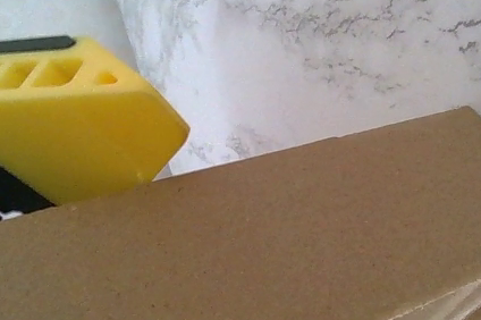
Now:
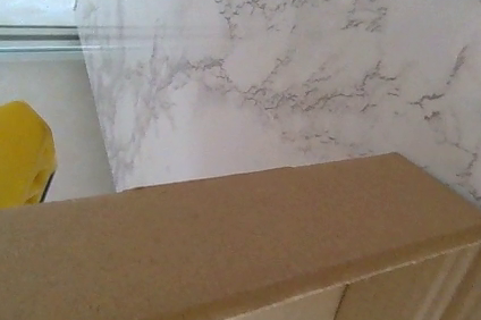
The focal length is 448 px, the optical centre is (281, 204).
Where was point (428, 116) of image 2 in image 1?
[463, 47]
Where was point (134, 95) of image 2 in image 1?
[158, 11]
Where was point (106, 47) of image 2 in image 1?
out of view
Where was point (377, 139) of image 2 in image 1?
[405, 71]
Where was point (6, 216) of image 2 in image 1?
moved
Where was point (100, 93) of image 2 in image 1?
[126, 8]
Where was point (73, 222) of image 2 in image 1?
moved
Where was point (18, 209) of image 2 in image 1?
moved
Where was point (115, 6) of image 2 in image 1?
out of view
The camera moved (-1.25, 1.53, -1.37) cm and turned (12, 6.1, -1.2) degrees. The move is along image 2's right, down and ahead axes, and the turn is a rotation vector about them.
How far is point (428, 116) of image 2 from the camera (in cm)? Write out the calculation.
Same point in image 1: (463, 47)
Lens distortion: small
With the camera's turn undone = (463, 47) rotated by (-12, -6.1, 1.2) degrees = (404, 153)
Parallax in y = 153 − 116 = 37 px
Pixels from centre = 153 − 204 = -51 px
Depth = (focal length × move down − pixels from centre × move ahead) / parallax = (448 × 1.53 − (-51) × (-1.37)) / 37 = (685.44 − 69.87) / 37 = 615.57 / 37 = 16.6 cm
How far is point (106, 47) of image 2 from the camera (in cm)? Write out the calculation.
Same point in image 1: out of view, so can't triangulate
Estimated depth ≈ 52.6 cm
